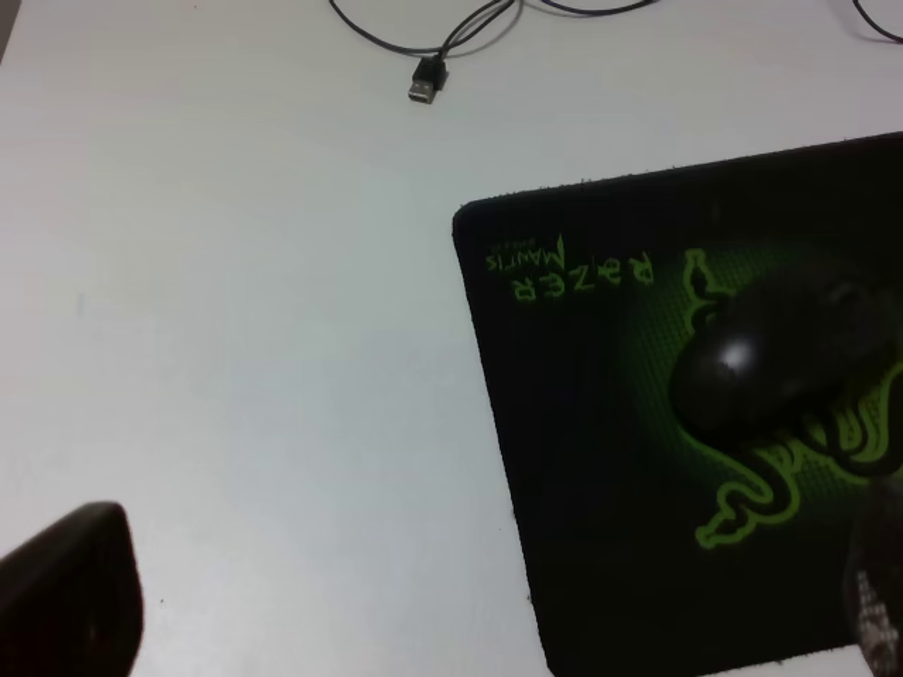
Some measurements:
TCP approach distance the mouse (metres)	0.25
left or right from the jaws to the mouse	right
